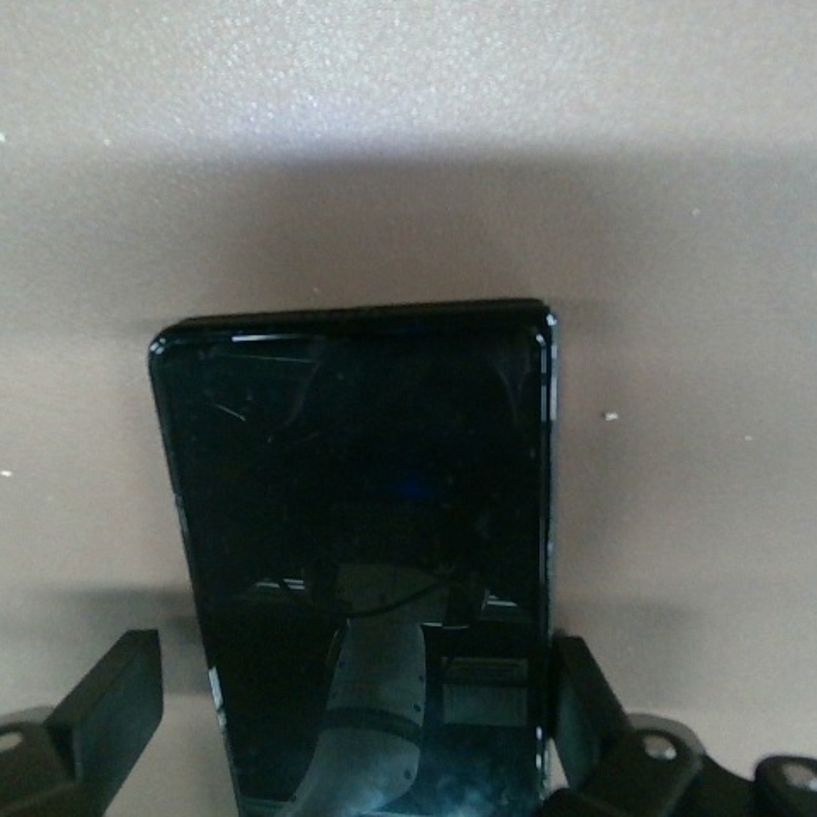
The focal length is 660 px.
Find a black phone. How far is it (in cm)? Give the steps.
Pixel: (359, 451)
Opposite edges: (188, 558), (548, 558)
Span in the image = 548 - 188 = 360 px
Actual span ≈ 6.8 cm
Distance = focal length × actual span / span in the image = 660 × 6.8 / 360 = 12.5 cm
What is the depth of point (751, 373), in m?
0.122
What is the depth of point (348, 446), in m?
0.116
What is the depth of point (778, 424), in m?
0.125
